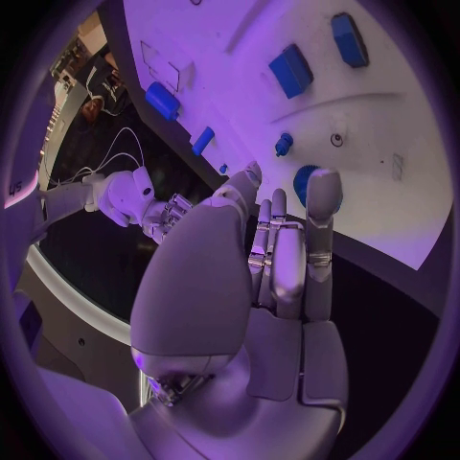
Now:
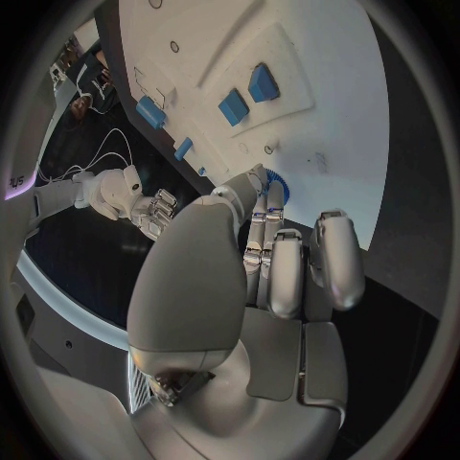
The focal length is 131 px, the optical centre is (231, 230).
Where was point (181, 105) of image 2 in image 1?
[201, 85]
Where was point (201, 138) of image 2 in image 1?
[226, 127]
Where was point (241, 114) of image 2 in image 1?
[305, 82]
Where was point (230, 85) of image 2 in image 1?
[285, 40]
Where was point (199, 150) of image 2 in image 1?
[222, 143]
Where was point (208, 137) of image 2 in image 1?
[236, 125]
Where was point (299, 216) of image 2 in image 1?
[345, 226]
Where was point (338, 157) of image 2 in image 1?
[419, 164]
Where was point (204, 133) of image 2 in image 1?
[231, 120]
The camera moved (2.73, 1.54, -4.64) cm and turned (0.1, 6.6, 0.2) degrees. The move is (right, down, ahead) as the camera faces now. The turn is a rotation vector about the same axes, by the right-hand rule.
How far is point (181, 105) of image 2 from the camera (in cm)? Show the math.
In image 1: (201, 85)
Lens distortion: too large to triangulate
Depth by eye ≈ 15.9 cm
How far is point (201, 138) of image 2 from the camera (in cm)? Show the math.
In image 1: (226, 127)
Lens distortion: too large to triangulate
Depth by eye ≈ 20.1 cm
